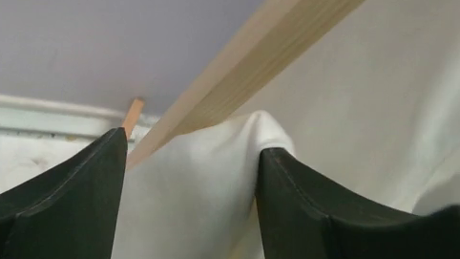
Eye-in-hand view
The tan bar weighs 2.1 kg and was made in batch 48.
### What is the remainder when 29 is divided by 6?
The remainder is 5.

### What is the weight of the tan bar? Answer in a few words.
2.1 kg

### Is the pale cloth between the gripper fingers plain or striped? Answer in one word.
Plain

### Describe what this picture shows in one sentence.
Two dark gripper fingers are close to a bunched piece of white cloth, with a long tan bar running diagonally behind it and a greyish surface in the background.

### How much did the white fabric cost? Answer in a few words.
Can't tell from the photo.

### In this wrist-cam shot, is the point at pixel (x=315, y=3) on the left or the right side of the fingers?
Right

